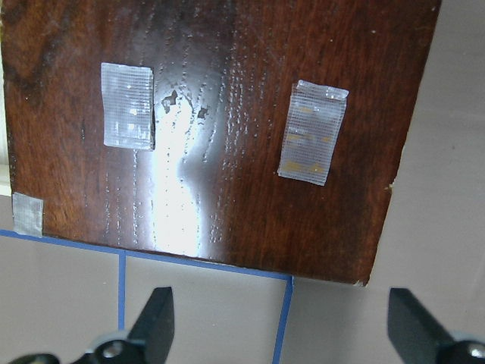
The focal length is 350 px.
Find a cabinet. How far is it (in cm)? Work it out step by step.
Location: (228, 114)
Opposite edges: (8, 142), (404, 142)
Size in pixels = 404 - 8 = 396 px
Physical size ≈ 25.5 cm
Depth = focal length × physical size / size in pixels = 350 × 25.5 / 396 = 22.5 cm
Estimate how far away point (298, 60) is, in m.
0.204
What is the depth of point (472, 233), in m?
0.433
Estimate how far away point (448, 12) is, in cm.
36.5
